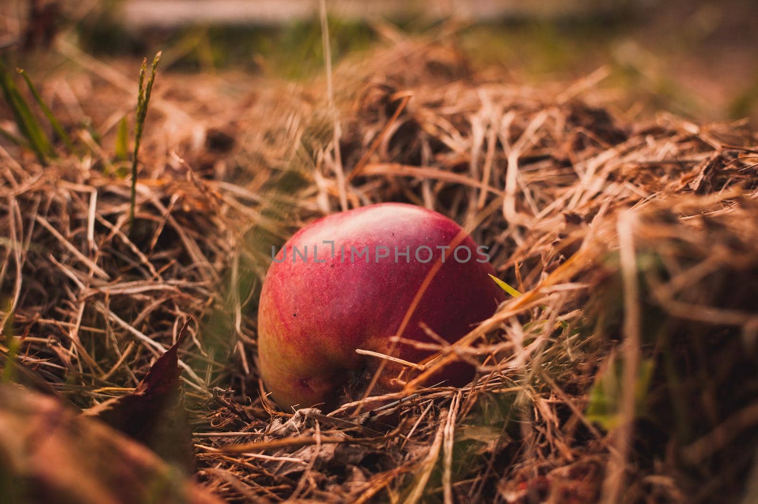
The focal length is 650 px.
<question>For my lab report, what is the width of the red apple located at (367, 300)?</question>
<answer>7.8 centimeters</answer>
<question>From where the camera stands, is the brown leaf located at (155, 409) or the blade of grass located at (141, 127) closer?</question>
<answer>The brown leaf is closer.</answer>
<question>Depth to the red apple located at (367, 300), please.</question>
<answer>Its depth is about 19.5 centimeters.</answer>
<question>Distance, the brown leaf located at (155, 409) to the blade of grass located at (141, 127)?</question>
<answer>About 9.9 centimeters apart.</answer>
